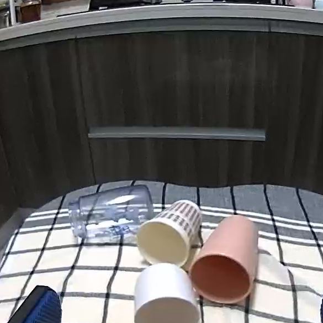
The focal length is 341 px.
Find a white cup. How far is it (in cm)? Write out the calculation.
Position in the image: (166, 301)
Endpoints: (134, 299), (196, 299)
Size in pixels = 196 - 134 = 62 px
True size: about 6.4 cm
Distance = focal length * true size / size in pixels = 341 * 6.4 / 62 = 35.2 cm
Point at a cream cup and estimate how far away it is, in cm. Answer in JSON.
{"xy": [169, 231], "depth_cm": 43.2}
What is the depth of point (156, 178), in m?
1.189
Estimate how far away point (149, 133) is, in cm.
110.8
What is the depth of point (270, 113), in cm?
102.7
